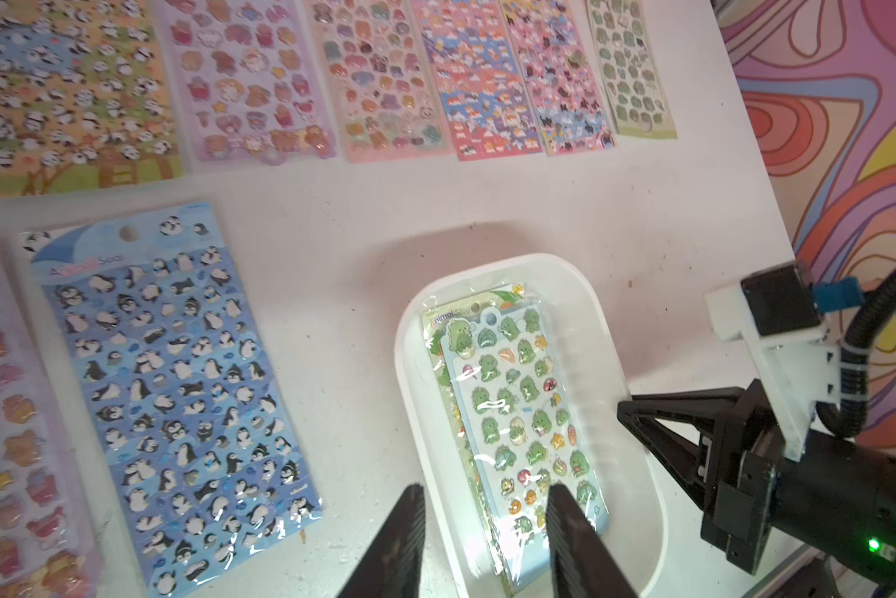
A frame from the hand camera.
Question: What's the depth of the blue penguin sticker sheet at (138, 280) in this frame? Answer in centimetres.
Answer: It's roughly 22.6 cm from the lens.

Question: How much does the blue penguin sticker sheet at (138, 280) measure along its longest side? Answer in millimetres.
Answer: Somewhere around 221 mm.

